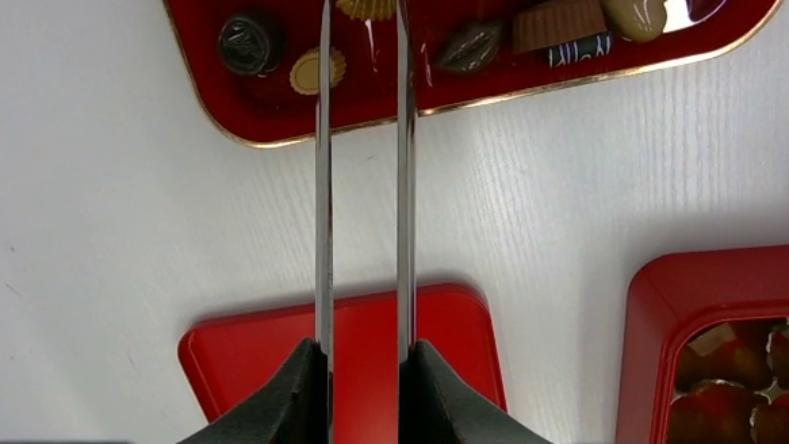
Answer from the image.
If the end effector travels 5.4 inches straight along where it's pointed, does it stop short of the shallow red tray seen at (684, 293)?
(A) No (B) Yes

A

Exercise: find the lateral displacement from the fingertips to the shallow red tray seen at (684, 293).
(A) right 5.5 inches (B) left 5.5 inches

A

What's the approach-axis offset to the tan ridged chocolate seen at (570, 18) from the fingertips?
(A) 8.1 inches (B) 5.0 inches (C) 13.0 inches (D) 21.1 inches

B

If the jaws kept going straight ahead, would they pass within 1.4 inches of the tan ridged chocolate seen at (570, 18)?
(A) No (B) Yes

A

